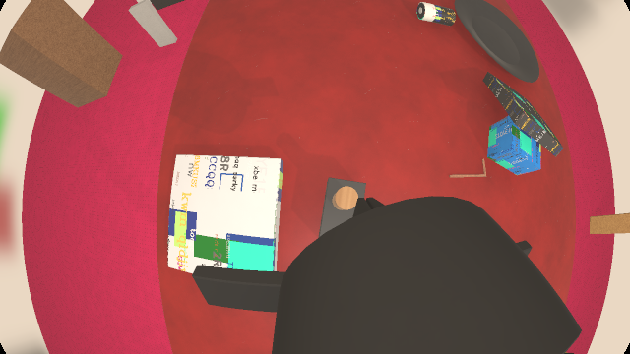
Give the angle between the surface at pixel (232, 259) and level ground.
approx. 0 deg

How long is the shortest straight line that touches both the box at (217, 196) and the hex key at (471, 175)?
approx. 19.9 centimetres

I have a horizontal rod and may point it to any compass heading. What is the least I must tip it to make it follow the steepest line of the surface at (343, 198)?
approx. 0 deg

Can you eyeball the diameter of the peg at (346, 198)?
approx. 1.8 centimetres

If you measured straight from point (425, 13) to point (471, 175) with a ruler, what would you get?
approx. 26.2 centimetres

